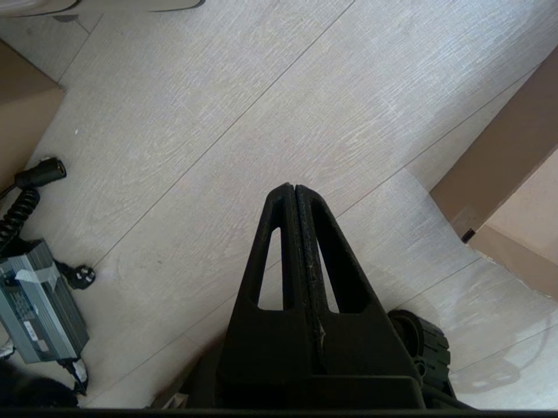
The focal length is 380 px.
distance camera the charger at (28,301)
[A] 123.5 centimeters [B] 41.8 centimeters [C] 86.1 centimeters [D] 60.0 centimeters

[D]

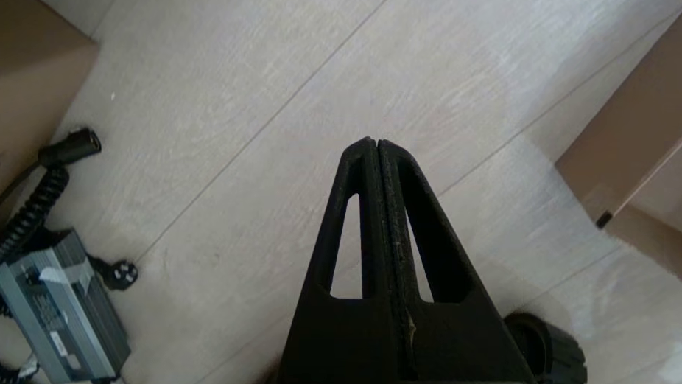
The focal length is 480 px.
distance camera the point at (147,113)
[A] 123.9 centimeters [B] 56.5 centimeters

[B]

